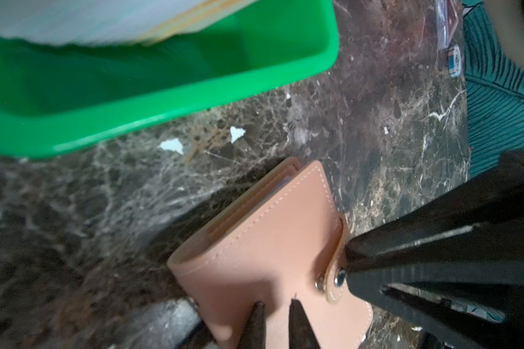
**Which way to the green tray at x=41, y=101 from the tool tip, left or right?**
left

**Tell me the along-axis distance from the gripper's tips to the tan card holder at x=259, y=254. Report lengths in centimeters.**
approx. 0.8 centimeters

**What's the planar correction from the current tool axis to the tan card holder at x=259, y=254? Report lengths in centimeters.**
0.5 centimeters left; 2.2 centimeters up

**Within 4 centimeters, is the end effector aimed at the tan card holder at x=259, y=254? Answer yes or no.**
yes

